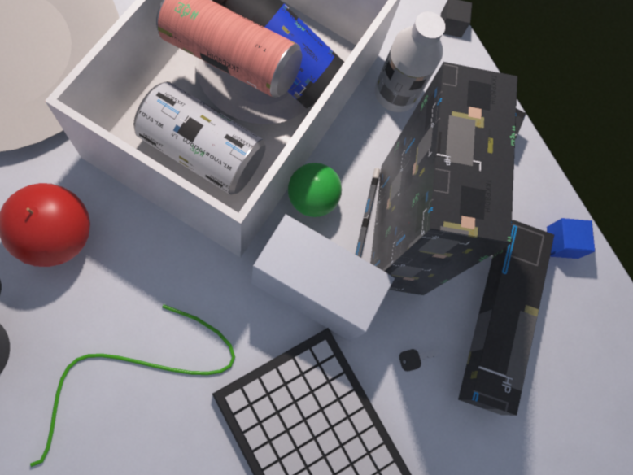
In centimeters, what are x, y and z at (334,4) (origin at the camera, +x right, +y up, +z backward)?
(2.1, 26.3, -64.6)

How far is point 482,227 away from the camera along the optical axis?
41.5 centimetres

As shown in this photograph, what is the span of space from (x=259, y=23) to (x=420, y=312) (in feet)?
1.103

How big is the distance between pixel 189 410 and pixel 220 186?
0.725 ft

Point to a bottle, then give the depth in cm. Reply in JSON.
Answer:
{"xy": [411, 63], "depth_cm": 58.4}

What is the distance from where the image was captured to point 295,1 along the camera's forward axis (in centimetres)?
67.8

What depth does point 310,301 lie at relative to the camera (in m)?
0.522

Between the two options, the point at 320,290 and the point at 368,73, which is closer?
the point at 320,290

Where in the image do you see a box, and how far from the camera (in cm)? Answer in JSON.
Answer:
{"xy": [507, 322], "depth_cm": 57.9}

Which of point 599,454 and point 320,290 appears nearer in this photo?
point 320,290

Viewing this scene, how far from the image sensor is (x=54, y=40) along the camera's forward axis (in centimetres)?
63.7

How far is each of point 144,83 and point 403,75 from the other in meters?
0.281

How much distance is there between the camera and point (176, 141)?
564 millimetres

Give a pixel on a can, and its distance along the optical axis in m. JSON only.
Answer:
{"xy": [198, 137], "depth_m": 0.559}

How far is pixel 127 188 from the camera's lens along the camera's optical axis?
60.5 cm

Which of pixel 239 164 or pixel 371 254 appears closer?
pixel 239 164

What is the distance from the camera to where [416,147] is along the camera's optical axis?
0.494 meters

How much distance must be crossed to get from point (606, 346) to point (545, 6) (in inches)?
25.60

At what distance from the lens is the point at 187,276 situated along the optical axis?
1.928 ft

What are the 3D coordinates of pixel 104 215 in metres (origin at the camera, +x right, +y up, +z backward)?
(-0.219, 0.022, -0.594)
